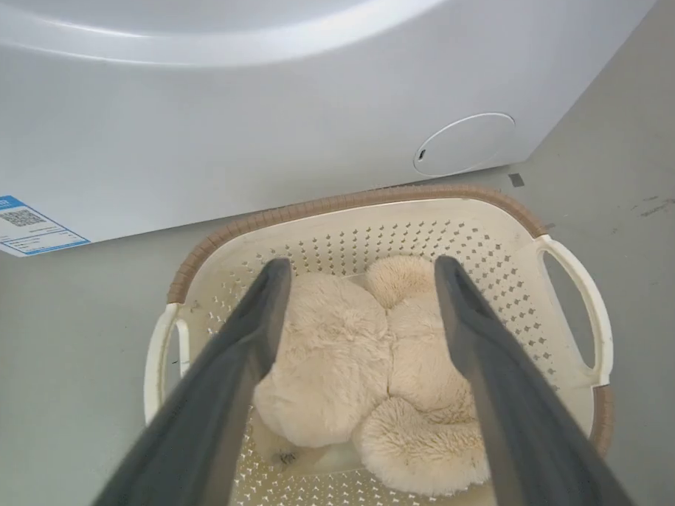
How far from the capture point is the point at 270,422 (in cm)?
28.5

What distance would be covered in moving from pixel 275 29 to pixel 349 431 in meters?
0.288

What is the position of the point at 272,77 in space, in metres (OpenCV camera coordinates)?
(-0.045, -0.121, 0.251)

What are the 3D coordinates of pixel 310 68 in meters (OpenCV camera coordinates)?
(-0.019, -0.127, 0.248)

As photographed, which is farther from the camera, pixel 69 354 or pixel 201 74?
pixel 69 354

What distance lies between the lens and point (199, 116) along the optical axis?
10.73 inches

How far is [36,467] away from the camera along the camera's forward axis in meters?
0.377

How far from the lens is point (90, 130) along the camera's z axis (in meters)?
0.266

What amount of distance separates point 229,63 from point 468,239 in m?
0.248

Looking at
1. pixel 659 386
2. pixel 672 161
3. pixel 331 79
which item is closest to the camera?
pixel 331 79

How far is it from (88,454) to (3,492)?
3.54 inches

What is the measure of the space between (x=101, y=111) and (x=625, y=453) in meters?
0.572

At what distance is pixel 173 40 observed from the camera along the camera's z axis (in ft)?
0.737

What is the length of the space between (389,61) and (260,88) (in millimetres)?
94

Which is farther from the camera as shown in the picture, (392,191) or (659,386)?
(659,386)

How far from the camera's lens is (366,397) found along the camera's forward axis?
27.6cm

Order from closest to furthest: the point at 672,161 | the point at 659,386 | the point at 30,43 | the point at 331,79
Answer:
the point at 30,43 → the point at 331,79 → the point at 659,386 → the point at 672,161

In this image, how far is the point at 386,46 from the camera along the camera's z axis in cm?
24.0

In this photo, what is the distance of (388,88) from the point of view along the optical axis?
278 mm

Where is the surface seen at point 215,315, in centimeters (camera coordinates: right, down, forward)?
(-9.9, 5.1, 30.5)

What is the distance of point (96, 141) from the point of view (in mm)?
277

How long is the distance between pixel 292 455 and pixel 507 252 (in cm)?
26.3
